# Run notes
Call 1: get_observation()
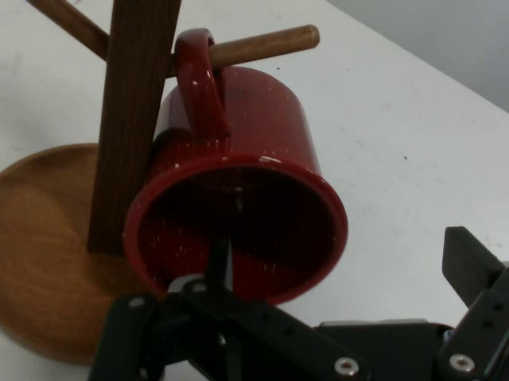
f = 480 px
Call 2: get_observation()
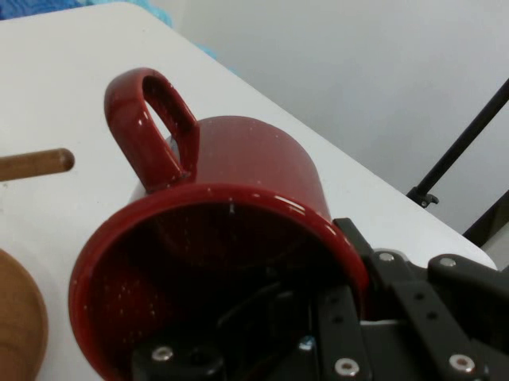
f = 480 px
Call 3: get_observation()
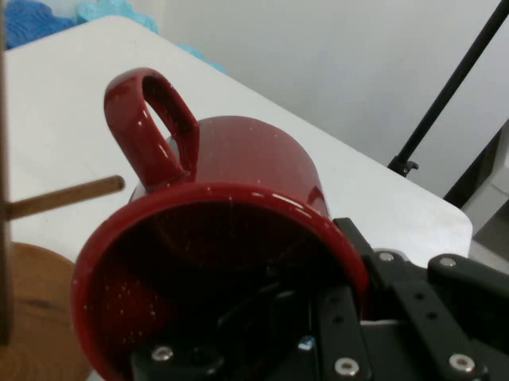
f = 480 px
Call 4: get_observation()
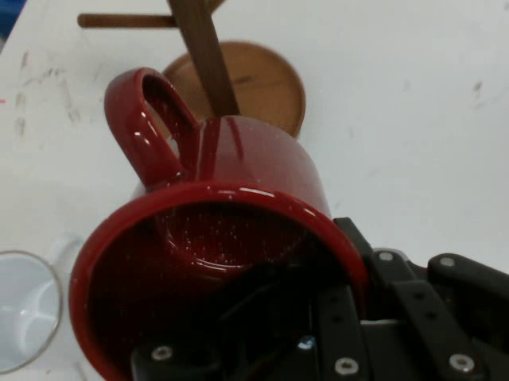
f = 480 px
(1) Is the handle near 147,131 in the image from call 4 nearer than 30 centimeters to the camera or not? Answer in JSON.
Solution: {"result": true}
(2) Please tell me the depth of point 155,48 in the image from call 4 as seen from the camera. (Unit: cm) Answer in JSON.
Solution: {"result_cm": 49.5}
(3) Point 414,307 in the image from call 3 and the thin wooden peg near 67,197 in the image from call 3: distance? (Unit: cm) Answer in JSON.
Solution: {"result_cm": 19.6}
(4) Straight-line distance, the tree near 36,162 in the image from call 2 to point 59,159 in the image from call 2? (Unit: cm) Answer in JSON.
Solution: {"result_cm": 0.9}
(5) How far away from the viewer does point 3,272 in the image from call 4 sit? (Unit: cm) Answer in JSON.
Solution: {"result_cm": 35.3}
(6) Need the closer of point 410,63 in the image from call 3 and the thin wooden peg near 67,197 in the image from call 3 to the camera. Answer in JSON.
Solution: {"result": "thin wooden peg near 67,197 in the image from call 3"}
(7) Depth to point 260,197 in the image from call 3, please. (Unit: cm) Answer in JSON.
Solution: {"result_cm": 13.0}
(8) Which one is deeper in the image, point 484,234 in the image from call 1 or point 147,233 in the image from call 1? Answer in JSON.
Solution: {"result": "point 484,234 in the image from call 1"}
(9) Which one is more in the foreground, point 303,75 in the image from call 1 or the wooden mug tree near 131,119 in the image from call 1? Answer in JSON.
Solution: {"result": "wooden mug tree near 131,119 in the image from call 1"}
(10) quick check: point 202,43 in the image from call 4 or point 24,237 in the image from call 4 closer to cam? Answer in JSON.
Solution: {"result": "point 202,43 in the image from call 4"}
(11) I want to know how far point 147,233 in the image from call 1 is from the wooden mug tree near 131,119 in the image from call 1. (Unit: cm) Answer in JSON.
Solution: {"result_cm": 5.5}
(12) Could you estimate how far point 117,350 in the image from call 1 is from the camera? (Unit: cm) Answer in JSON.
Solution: {"result_cm": 10.9}
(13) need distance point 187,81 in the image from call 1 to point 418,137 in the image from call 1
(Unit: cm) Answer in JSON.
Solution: {"result_cm": 34.7}
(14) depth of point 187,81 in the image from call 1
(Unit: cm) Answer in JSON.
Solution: {"result_cm": 18.7}
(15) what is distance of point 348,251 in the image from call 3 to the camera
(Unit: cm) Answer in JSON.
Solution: {"result_cm": 13.8}
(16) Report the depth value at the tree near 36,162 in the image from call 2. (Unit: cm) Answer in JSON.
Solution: {"result_cm": 18.1}
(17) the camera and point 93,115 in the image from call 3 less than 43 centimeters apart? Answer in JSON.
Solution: {"result": false}
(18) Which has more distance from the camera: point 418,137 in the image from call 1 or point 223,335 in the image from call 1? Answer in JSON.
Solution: {"result": "point 418,137 in the image from call 1"}
